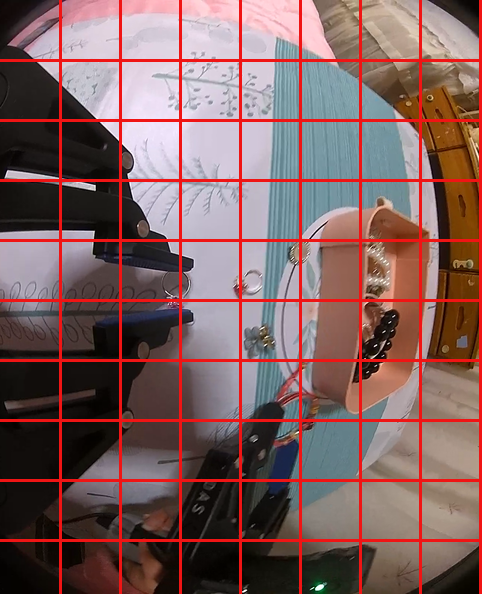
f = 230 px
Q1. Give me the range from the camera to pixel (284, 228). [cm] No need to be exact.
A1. 17 cm

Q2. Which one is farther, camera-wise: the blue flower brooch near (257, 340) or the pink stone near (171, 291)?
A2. the blue flower brooch

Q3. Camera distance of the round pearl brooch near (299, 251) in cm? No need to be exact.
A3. 18 cm

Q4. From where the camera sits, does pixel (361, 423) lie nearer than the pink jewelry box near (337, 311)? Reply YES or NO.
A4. NO

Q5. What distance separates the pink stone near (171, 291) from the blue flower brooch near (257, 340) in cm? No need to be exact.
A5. 7 cm

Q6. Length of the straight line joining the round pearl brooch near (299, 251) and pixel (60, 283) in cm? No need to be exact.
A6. 18 cm

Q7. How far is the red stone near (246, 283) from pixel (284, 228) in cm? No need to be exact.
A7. 5 cm

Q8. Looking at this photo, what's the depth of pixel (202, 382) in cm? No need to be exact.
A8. 16 cm

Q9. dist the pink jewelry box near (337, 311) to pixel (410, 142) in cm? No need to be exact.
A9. 37 cm

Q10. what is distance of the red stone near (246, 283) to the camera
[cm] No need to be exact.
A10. 17 cm

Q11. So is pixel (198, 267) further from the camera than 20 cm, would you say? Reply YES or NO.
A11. NO

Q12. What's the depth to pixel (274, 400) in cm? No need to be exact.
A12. 19 cm

